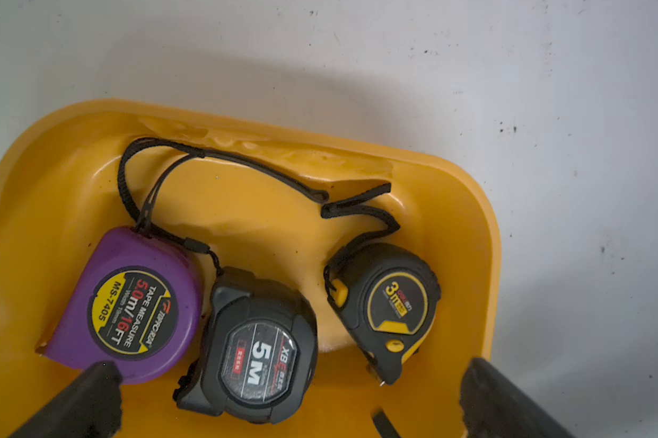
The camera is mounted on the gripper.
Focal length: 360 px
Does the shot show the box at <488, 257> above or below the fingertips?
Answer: Above
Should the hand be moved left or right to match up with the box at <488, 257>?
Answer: Right
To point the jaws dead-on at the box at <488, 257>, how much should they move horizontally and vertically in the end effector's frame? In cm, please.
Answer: Right by 10.5 cm, down by 3.5 cm
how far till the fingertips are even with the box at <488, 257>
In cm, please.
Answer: ~8.9 cm
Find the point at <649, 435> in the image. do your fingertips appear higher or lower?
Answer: Higher
